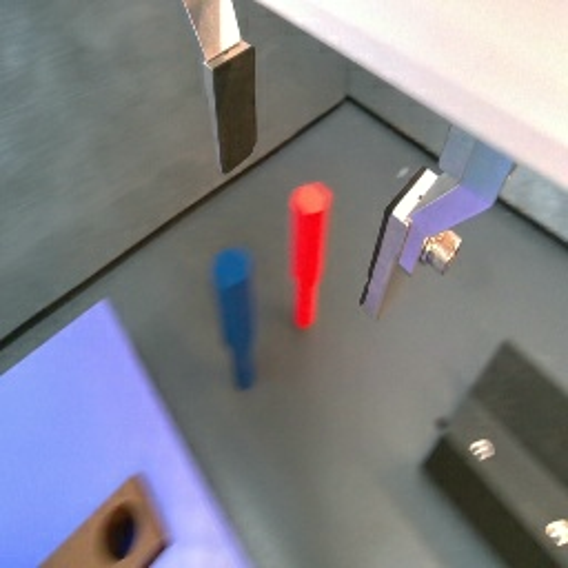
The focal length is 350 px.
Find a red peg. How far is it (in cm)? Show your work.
Position in the image: (309, 251)
Edges: (291, 256), (325, 256)
Size in the image = 325 - 291 = 34 px
True size ≈ 2.3 cm
Distance = focal length * true size / size in the image = 350 * 2.3 / 34 = 23.7 cm
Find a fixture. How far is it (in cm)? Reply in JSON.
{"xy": [509, 455], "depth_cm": 23.5}
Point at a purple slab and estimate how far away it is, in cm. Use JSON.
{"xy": [89, 435], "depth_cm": 19.7}
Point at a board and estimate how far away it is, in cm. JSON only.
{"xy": [125, 531], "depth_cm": 18.4}
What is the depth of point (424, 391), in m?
0.265
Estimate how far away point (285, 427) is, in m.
0.253
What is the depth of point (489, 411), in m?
0.248
